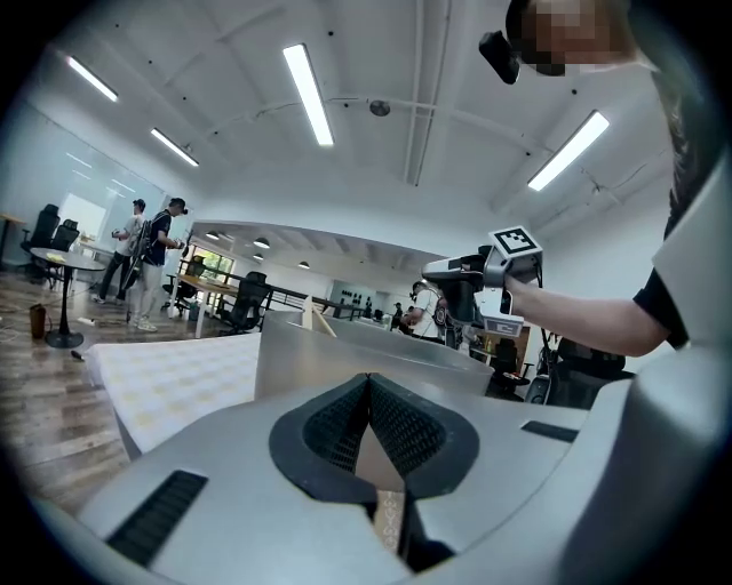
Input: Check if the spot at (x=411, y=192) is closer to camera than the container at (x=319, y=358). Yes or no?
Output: No.
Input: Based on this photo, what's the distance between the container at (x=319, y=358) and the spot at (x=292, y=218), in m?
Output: 3.677
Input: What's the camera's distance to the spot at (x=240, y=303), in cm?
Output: 215.9
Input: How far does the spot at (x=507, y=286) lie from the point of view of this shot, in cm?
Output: 20.4
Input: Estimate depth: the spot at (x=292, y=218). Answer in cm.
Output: 320.0
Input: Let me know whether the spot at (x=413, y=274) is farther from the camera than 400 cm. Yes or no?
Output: Yes.
